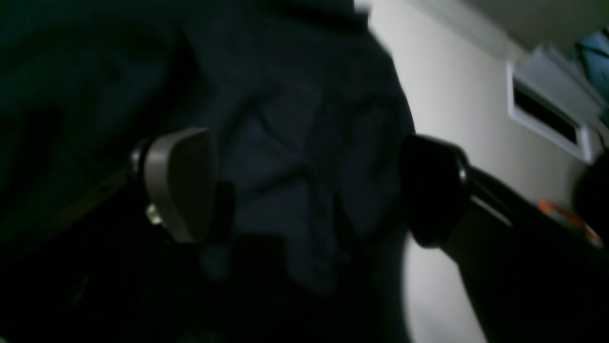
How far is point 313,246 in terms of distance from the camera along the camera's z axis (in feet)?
0.738

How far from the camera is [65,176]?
6.74 inches

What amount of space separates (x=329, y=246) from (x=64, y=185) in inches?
7.77

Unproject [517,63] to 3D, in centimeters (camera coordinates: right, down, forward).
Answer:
(33.4, -17.0, 40.6)

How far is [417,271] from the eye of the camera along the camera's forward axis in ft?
0.854

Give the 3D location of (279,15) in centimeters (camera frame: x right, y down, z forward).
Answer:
(-2.6, -15.3, 25.4)

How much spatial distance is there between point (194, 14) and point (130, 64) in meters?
0.070

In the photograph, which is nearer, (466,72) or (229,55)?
(229,55)

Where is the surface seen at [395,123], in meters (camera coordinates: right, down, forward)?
(0.098, -0.053, 0.284)

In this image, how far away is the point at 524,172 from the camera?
35.7cm

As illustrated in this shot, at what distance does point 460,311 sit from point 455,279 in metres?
0.032

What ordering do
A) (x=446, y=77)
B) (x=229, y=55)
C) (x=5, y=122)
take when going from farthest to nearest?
(x=446, y=77) → (x=229, y=55) → (x=5, y=122)

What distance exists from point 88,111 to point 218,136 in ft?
0.290

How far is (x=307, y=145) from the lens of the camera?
0.792 ft

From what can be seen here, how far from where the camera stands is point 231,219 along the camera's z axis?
205 mm

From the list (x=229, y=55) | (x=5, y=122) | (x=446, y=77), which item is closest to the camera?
(x=5, y=122)

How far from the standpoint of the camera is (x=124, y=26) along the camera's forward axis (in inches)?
7.85

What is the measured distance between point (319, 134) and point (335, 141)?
1.7 centimetres

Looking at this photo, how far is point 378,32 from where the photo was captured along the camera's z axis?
0.302m

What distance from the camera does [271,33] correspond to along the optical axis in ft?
0.813

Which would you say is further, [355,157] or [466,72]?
[466,72]

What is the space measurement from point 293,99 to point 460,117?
22.4cm
